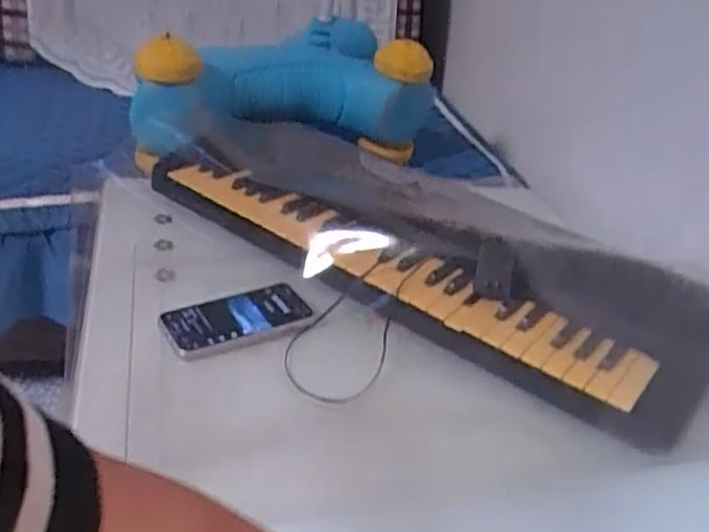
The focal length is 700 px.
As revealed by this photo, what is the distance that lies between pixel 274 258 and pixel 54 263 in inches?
14.95

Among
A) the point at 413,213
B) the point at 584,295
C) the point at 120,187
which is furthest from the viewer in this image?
the point at 120,187

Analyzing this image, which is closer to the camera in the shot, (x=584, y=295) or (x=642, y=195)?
(x=584, y=295)

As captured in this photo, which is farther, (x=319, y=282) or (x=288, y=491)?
(x=319, y=282)

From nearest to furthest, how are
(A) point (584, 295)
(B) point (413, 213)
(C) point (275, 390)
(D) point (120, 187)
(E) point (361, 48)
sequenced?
(C) point (275, 390)
(A) point (584, 295)
(B) point (413, 213)
(D) point (120, 187)
(E) point (361, 48)

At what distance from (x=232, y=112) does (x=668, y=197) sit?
2.068 feet

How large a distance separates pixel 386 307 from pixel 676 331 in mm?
312

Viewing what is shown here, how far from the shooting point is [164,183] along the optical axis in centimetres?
97.5

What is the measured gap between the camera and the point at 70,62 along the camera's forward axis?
52.73 inches

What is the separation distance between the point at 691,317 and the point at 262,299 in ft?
1.544

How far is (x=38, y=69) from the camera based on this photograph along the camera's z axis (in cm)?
136.5

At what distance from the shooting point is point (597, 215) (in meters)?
1.080

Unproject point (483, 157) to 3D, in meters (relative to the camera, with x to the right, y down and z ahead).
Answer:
(0.259, -0.218, 1.419)

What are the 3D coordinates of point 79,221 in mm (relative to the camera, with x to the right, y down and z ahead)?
(-406, -66, 1018)

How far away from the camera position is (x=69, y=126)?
1201 mm

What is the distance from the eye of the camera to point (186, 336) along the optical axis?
729 mm

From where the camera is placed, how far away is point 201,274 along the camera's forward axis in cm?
86.8

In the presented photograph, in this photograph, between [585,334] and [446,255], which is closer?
[585,334]

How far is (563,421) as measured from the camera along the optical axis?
0.681 meters

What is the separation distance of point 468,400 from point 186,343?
0.294m

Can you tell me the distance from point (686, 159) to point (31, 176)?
972mm

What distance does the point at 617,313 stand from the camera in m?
0.780

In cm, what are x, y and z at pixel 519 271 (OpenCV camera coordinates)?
(18.8, 0.6, 80.2)
